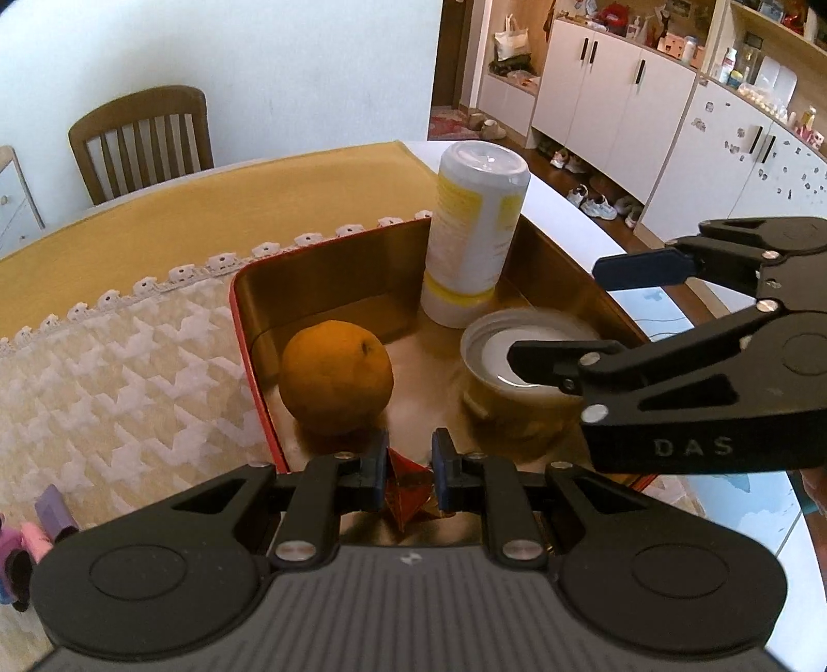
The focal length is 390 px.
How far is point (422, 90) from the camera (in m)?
1.02
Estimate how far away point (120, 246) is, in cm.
28.0
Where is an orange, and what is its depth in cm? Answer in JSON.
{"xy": [334, 374], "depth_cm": 15.7}
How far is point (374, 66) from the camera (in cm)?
90.3
